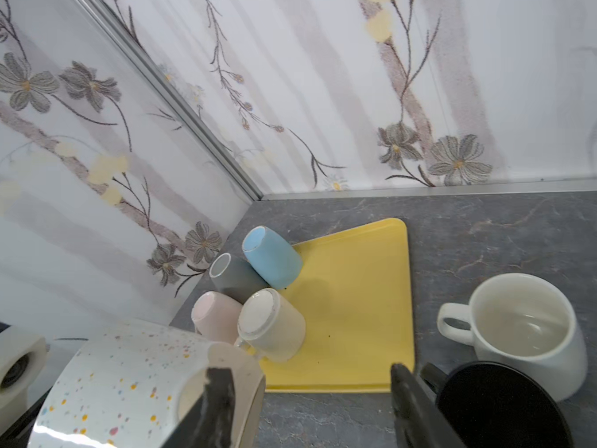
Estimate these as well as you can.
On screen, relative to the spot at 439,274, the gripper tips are lower.
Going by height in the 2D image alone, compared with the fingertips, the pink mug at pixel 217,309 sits higher.
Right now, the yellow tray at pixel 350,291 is 42 cm from the gripper tips.
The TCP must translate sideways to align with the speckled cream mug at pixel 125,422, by 8 cm left.
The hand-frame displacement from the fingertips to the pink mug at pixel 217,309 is 15 cm left, 27 cm down and 32 cm forward.
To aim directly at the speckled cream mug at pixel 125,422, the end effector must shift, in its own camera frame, down.
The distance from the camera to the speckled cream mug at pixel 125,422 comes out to 14 cm.
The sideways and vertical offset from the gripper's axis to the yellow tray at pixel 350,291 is 7 cm right and 24 cm down.
